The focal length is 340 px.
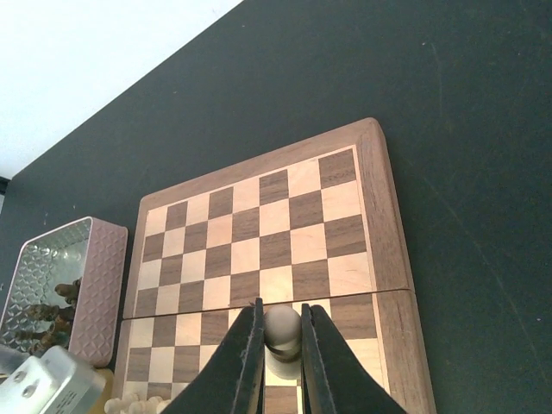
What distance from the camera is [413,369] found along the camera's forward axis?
0.202 m

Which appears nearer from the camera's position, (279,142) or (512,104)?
(512,104)

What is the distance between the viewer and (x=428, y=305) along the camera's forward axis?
0.761ft

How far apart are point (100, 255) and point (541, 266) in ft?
1.367

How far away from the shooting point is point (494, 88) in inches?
10.21

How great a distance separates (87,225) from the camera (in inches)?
17.21

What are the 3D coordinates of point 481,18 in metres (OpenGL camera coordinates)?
(0.179, 0.162, -0.286)

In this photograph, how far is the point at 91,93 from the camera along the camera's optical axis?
63.4cm

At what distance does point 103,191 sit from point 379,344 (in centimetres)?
45.5

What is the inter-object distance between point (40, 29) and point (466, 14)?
1.920ft

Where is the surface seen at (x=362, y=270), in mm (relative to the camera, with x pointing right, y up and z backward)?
(64, -44, -239)

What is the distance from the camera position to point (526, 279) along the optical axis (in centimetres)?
20.9

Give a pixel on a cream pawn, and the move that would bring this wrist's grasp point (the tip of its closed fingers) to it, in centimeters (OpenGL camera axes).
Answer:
(282,325), offset (0.0, 0.3, 1.0)

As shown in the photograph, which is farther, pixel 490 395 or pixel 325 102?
pixel 325 102

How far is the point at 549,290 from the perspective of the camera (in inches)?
7.93

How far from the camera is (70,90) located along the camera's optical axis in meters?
0.620

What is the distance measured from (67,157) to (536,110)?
69.0 centimetres

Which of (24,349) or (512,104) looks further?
(24,349)

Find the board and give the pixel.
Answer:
(259, 233)
